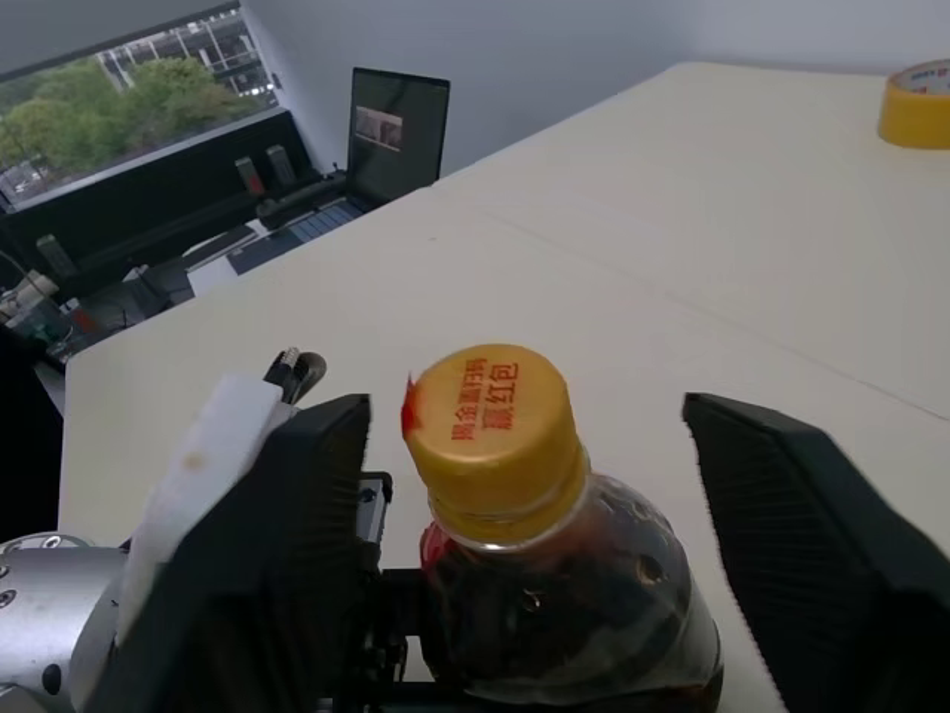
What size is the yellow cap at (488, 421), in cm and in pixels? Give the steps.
Real size ≈ 3.3 cm
Opposite edges: (463, 351), (531, 538)
Size in pixels = √((531 − 463)² + (538 − 351)²) = 199 px
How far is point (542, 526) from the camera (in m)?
0.095
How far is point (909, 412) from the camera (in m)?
0.271
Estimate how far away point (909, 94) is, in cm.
46.4
